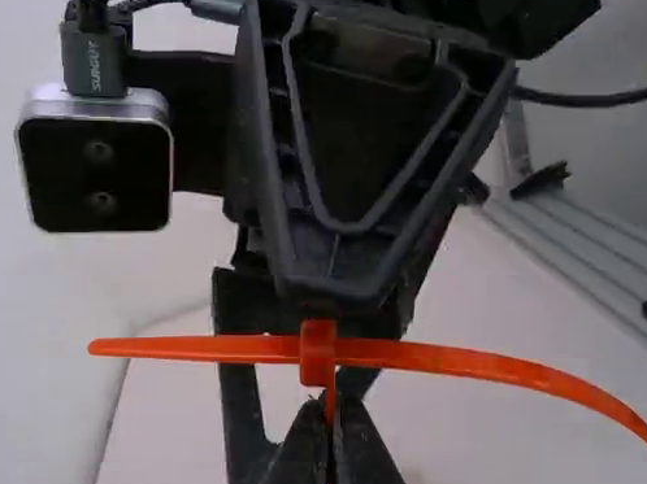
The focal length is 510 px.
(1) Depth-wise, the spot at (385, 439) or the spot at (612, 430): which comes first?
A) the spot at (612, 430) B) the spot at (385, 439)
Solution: A)
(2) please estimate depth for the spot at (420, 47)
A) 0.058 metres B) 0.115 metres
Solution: B)
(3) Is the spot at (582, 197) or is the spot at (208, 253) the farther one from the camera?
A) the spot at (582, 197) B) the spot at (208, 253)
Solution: B)
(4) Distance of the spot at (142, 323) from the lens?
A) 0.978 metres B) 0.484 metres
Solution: A)
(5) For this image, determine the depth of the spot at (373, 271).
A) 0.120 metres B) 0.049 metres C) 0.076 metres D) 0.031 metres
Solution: C)
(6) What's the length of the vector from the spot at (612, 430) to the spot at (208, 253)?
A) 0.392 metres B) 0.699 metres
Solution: B)
